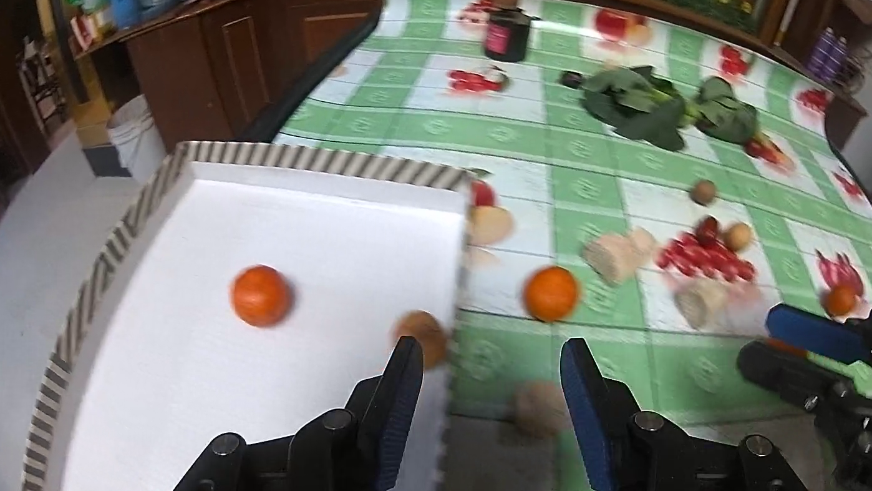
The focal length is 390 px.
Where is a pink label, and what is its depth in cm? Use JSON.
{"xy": [497, 37], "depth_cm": 40.3}
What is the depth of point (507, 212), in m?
0.262
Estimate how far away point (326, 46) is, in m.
1.088
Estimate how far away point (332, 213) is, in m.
0.234
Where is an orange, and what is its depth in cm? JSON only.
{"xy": [551, 292], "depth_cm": 19.9}
